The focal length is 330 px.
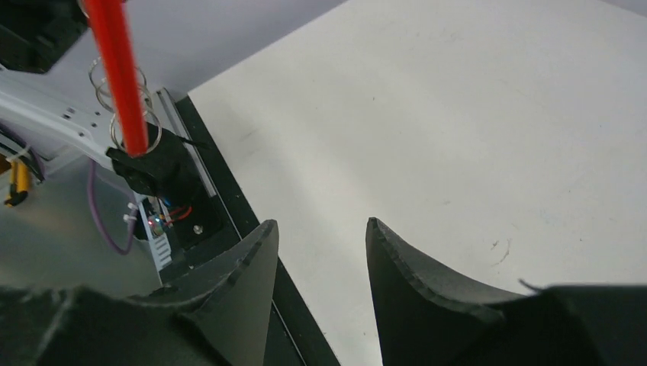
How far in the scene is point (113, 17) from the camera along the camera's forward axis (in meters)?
0.067

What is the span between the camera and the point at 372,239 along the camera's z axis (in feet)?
0.428

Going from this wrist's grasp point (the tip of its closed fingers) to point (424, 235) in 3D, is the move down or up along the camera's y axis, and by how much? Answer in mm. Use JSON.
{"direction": "down", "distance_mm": 46}

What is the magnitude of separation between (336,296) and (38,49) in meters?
0.370

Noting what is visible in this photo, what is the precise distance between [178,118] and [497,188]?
585mm

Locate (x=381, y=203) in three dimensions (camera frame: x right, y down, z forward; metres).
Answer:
(0.080, 0.025, 0.463)

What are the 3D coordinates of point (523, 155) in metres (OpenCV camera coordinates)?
(0.276, -0.041, 0.452)

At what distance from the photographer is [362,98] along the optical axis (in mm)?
573

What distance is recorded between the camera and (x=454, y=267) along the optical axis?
39.8 centimetres

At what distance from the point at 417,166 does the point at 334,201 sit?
0.132m

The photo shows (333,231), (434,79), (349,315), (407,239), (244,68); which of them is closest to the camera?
(349,315)

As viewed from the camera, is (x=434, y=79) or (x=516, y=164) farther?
(x=434, y=79)

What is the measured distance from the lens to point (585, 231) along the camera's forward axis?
1.266 ft

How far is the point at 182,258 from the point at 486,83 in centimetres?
54.8

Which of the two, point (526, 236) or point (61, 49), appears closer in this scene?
point (61, 49)

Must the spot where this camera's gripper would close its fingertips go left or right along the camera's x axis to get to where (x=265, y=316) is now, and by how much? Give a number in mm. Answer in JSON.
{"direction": "left", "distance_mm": 19}

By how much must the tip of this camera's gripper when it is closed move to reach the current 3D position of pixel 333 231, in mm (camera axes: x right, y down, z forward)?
(14, 46, 308)

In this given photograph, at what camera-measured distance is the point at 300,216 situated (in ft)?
1.577

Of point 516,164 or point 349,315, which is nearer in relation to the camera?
point 349,315

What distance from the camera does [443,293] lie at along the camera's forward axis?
69 mm

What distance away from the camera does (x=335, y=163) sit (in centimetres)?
51.5

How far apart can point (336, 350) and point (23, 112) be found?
18.21 inches

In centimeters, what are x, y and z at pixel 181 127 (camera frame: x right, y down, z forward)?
(-28.0, -11.4, 64.3)

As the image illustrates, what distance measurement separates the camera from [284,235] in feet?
1.547

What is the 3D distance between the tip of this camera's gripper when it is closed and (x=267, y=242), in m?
0.037

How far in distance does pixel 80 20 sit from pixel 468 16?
62.9 centimetres

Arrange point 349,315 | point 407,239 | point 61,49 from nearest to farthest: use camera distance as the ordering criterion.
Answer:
point 61,49
point 349,315
point 407,239
